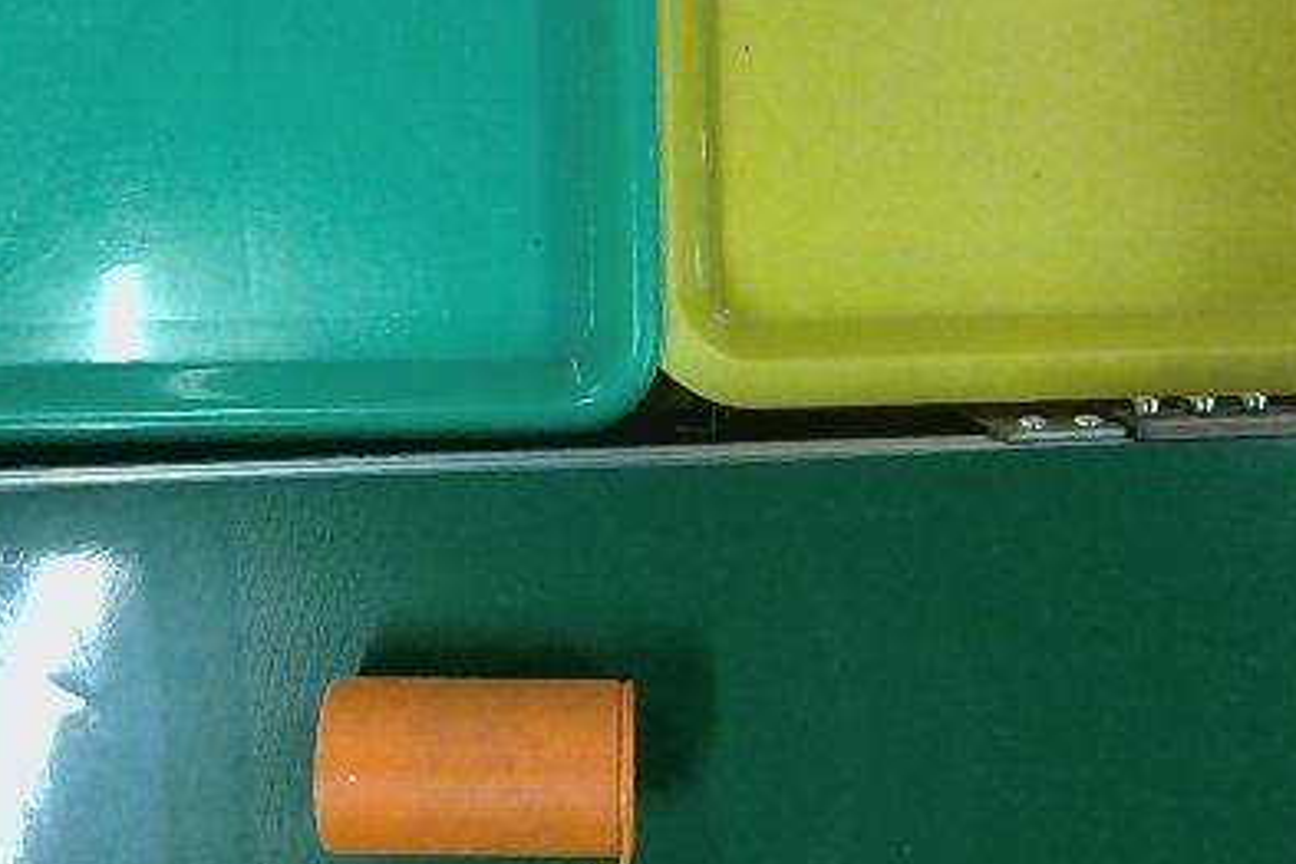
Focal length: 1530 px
(1) I'm curious how wide the orange cylinder located at (433, 763) is. In inches, please.
Solution: Approx. 1.8 inches.
(2) length the orange cylinder located at (433, 763) please
In inches, please.
Solution: Approx. 3.2 inches.
